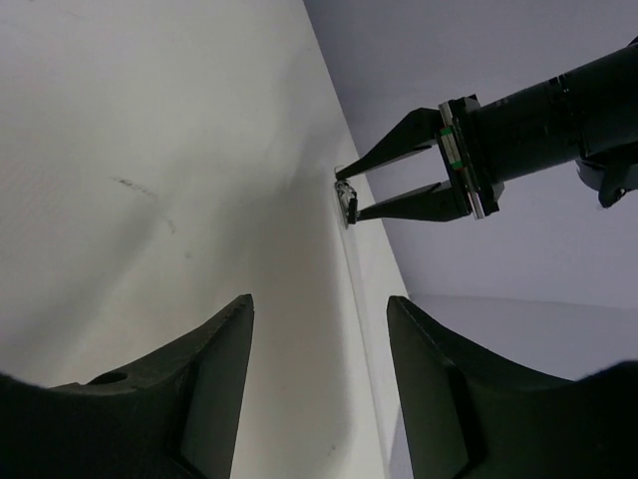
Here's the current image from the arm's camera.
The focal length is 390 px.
For the spot at pixel column 158, row 177 versus the spot at pixel column 622, row 359, the deeper object is the spot at pixel column 622, row 359.
The distance between the lens and the spot at pixel column 600, row 166 is 27.7 centimetres.
Measured from the camera, the spot at pixel column 258, row 261 is 29.3 centimetres away.
Going straight from the spot at pixel column 512, row 239 to the spot at pixel column 258, row 261 covers 45.1 centimetres.
As the crow flies, the spot at pixel column 600, row 166 to the spot at pixel column 622, row 359 is 45.1 centimetres.
Comparing the spot at pixel column 512, row 239 with the spot at pixel column 323, row 335, the object at greater depth is the spot at pixel column 512, row 239.
